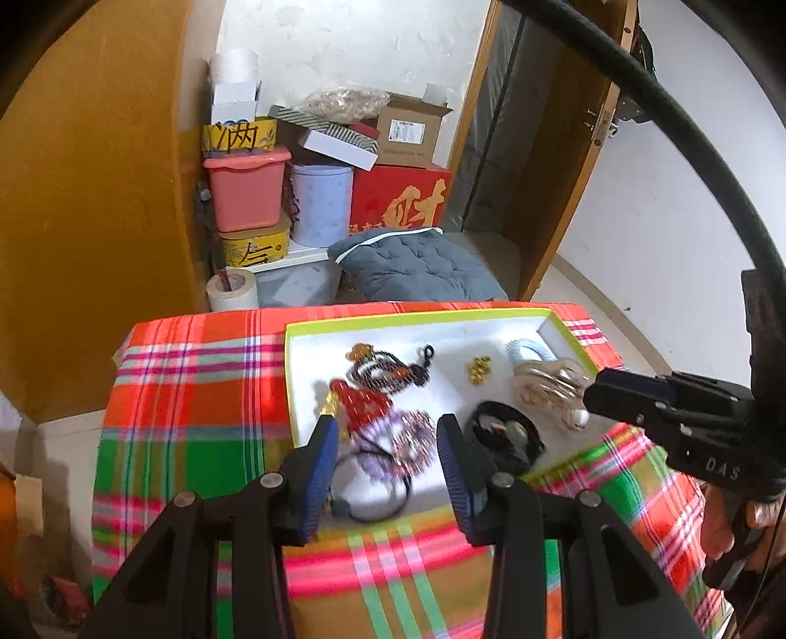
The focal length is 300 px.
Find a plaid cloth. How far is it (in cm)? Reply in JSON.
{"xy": [197, 418], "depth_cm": 18.3}
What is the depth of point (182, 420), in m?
0.178
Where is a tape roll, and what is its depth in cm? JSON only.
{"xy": [237, 292], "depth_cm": 67.6}
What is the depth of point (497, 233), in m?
1.946
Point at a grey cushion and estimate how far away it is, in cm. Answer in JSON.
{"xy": [413, 266], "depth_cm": 76.7}
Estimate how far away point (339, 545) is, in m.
0.148
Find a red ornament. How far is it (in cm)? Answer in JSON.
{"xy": [361, 401], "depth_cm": 19.9}
